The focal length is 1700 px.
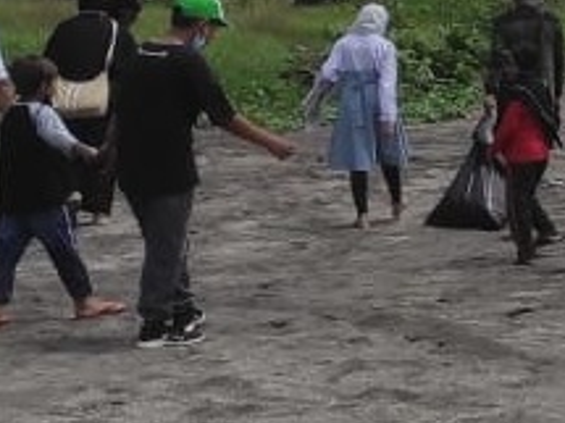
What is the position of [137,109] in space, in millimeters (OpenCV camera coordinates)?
(-629, -451, 7598)

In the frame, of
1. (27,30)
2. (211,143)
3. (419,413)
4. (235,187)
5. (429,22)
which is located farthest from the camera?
(429,22)

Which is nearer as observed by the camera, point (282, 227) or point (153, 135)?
point (153, 135)

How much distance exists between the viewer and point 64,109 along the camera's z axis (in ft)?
33.5

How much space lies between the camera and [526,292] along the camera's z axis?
9.22 metres

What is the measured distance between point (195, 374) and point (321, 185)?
7.56 m

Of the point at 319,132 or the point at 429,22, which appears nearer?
the point at 319,132

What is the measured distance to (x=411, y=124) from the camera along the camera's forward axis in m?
21.1

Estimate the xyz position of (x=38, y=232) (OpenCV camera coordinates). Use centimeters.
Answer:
(-115, 10, 829)

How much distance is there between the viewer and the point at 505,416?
642cm

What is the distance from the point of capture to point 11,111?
8.28 m

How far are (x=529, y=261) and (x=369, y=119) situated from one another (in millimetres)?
1837

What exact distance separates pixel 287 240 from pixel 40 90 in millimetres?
3706

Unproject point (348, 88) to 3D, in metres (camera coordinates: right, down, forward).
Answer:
(0.45, -0.84, 11.59)

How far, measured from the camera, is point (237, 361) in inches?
298

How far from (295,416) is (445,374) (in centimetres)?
97

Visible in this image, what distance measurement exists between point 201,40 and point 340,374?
5.79ft

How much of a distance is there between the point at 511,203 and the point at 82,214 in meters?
3.68

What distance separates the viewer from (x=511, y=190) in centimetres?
1018

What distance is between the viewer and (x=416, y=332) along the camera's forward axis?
818cm

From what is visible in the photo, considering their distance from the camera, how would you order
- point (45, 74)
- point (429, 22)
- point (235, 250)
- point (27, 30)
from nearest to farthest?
point (45, 74), point (235, 250), point (27, 30), point (429, 22)

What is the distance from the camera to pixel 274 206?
13495 millimetres

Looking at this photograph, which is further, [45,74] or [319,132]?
[319,132]
